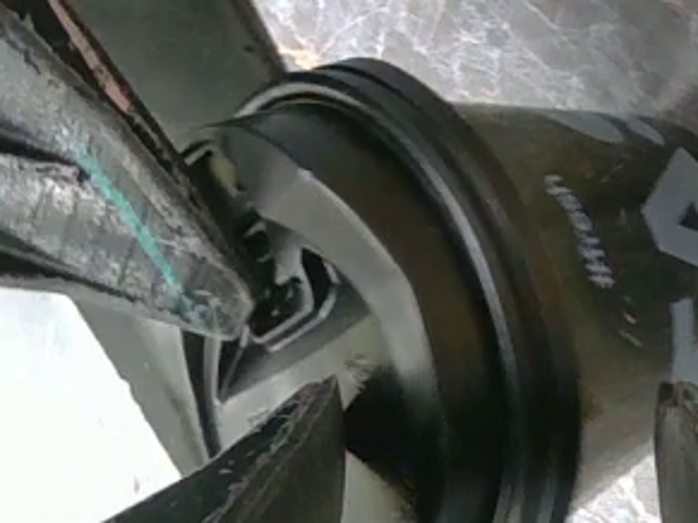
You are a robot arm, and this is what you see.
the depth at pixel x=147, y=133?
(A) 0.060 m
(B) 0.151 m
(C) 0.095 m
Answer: (B)
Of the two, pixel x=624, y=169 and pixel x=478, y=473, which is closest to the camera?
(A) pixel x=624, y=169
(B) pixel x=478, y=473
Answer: (B)
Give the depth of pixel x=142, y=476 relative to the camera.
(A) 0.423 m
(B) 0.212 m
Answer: (A)
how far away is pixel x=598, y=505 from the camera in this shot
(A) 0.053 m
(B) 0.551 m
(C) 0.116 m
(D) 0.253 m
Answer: (D)
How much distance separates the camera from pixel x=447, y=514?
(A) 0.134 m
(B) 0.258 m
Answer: (A)
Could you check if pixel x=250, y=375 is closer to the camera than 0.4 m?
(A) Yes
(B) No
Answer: (A)
